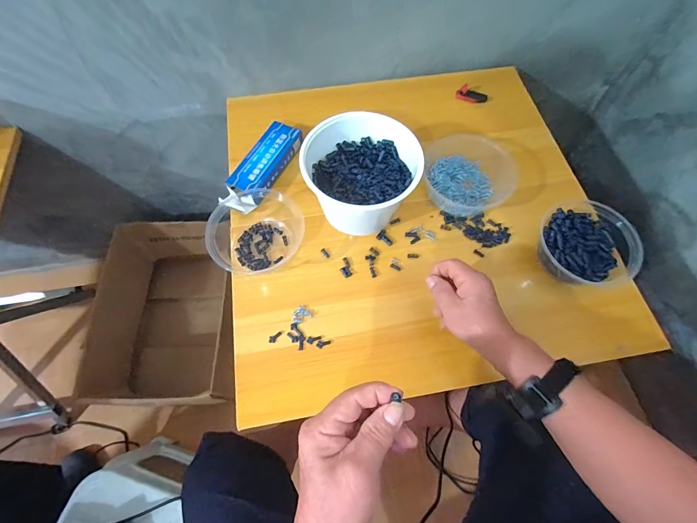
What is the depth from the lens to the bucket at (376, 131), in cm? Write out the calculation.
Opposite edges: (299, 165), (424, 165)
Real size across the line of sight ~ 18.9 cm
Apparent size = 424 - 299 = 125 px
Focal length ~ 340 px
Depth = focal length * real size / apparent size = 340 * 18.9 / 125 = 51.4 cm
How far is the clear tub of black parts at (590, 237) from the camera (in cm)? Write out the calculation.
Opposite edges: (537, 243), (642, 244)
Real size across the line of sight ~ 15.0 cm
Apparent size = sqrt((642 - 537)**2 + (244 - 243)**2) = 105 px
Depth = focal length * real size / apparent size = 340 * 15.0 / 105 = 48.6 cm
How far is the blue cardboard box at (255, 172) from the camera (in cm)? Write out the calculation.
Opposite edges: (291, 126), (229, 208)
Real size across the line of sight ~ 17.1 cm
Apparent size = sqrt((291 - 229)**2 + (208 - 126)**2) = 103 px
Depth = focal length * real size / apparent size = 340 * 17.1 / 103 = 56.4 cm
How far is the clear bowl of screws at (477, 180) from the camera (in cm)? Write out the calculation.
Opposite edges: (425, 175), (518, 175)
Real size across the line of sight ~ 14.9 cm
Apparent size = 518 - 425 = 93 px
Depth = focal length * real size / apparent size = 340 * 14.9 / 93 = 54.5 cm
